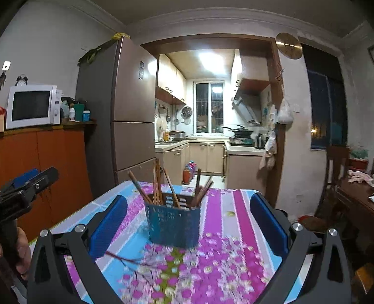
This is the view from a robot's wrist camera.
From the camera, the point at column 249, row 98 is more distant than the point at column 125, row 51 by 122.8 centimetres.
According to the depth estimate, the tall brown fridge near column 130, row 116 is 106.1 centimetres from the camera.
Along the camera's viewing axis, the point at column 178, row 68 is 279.3 centimetres out.
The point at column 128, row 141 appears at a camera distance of 106.6 centimetres.
